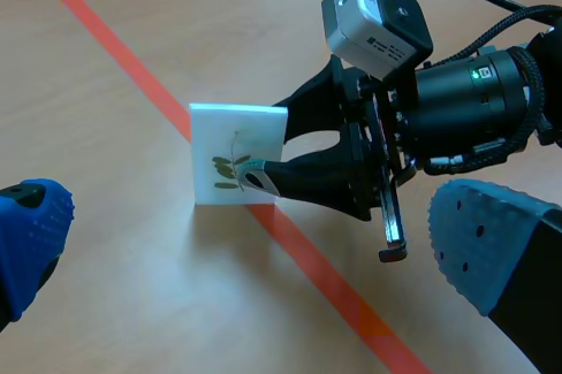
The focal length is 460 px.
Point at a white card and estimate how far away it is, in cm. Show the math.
Pixel: (230, 135)
Opposite edges: (192, 154), (280, 154)
Apparent size = 280 - 192 = 88 px
True size ~ 5.6 cm
Depth = focal length * true size / apparent size = 460 * 5.6 / 88 = 29.3 cm
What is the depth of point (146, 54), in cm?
42.8
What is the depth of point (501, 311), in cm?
9.3
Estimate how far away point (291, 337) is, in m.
0.28
